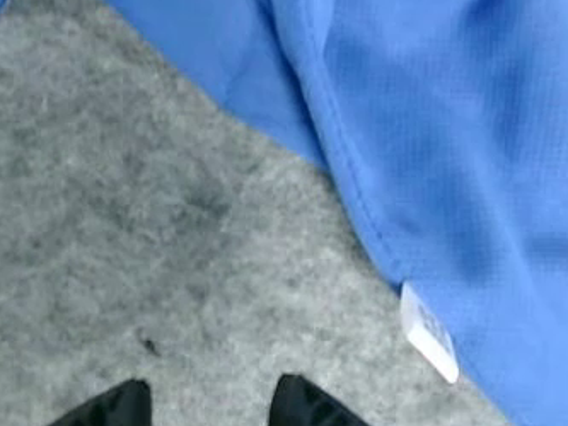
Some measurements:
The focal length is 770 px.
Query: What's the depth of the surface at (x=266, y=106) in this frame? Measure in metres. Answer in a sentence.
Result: From the viewpoint of this photo, the surface at (x=266, y=106) is 0.178 m away.
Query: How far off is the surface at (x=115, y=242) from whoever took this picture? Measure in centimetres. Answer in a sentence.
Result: Along the camera's viewing axis, the surface at (x=115, y=242) is 16.9 cm out.
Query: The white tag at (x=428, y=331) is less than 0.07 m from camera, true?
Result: No
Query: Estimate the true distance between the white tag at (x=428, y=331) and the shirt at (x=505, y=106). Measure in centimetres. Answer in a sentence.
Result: Taking depth into account, the white tag at (x=428, y=331) and the shirt at (x=505, y=106) are 5.4 cm apart.
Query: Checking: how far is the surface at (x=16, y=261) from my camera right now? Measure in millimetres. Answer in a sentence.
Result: The estimated depth of the surface at (x=16, y=261) from the camera is 166 mm.
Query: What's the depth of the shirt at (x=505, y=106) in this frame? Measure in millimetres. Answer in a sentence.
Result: The camera sees the shirt at (x=505, y=106) at a depth of 179 mm.
